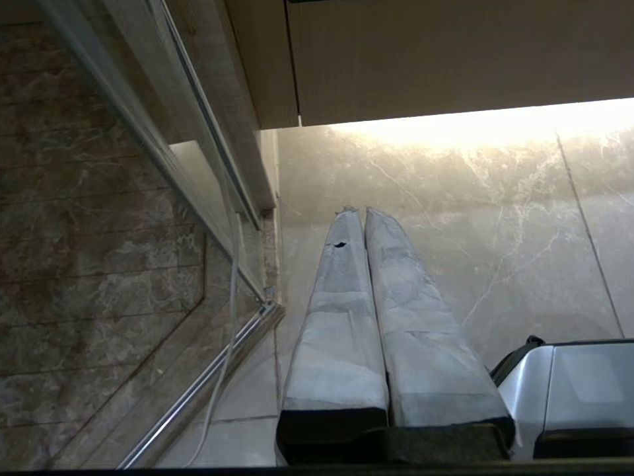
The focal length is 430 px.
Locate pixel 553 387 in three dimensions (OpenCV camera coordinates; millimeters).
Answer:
(258, 163, 458)

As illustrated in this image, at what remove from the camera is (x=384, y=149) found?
2.817ft

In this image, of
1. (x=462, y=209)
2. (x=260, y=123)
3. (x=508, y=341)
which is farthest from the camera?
(x=462, y=209)

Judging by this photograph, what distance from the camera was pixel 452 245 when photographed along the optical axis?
77.9 centimetres

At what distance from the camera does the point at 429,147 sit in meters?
0.857

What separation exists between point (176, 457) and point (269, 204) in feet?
1.417

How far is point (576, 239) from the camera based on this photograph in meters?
0.773

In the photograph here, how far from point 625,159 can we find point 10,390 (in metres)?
1.173

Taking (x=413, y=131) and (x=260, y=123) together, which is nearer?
(x=260, y=123)

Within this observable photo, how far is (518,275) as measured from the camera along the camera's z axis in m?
0.755

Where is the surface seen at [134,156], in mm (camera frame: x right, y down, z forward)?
(-358, -158, 844)

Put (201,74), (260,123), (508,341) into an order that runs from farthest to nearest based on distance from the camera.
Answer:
1. (508,341)
2. (260,123)
3. (201,74)

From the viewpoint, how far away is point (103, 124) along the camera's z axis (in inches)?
32.54

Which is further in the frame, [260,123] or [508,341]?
[508,341]

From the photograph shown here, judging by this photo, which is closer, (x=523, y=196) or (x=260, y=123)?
(x=260, y=123)

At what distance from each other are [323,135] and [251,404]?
0.525 metres

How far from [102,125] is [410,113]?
0.595 metres

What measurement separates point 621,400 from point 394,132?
0.598 meters

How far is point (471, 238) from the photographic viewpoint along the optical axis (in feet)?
2.570

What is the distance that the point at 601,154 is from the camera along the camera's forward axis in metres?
0.836

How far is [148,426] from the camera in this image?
0.653m

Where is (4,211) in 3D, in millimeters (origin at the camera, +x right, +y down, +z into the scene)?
(-585, -49, 806)

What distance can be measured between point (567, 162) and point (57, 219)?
0.978 metres
